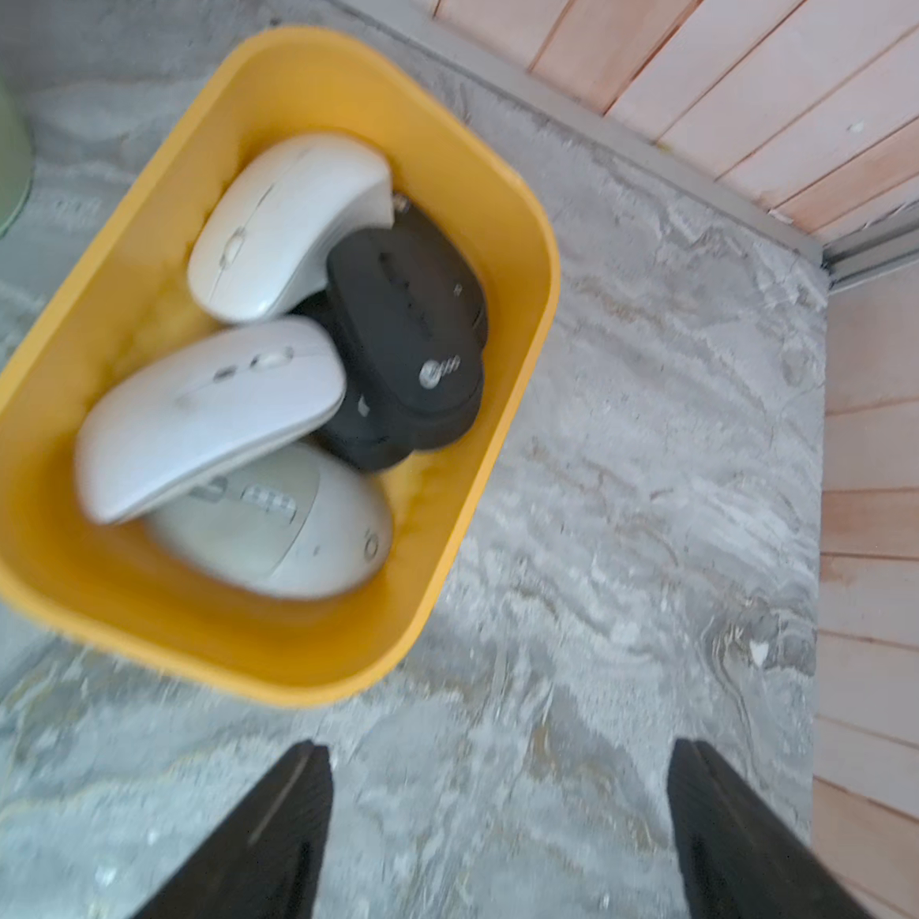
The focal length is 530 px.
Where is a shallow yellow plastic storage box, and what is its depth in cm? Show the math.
Location: (85, 577)
Edges: (114, 650), (458, 121)
Size in the image = √((458 − 114)² + (650 − 121)²) = 631 px
Real size ≈ 24.8 cm
Depth = focal length × real size / size in the image = 530 × 24.8 / 631 = 20.8 cm
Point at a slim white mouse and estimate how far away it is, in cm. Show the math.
Location: (311, 192)
Edges: (201, 305), (370, 147)
Size in the image = √((370 − 201)² + (305 − 147)²) = 231 px
Real size ≈ 10.5 cm
Depth = focal length × real size / size in the image = 530 × 10.5 / 231 = 24.1 cm
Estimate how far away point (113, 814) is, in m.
0.225
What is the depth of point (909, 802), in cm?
41.9
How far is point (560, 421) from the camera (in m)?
0.343
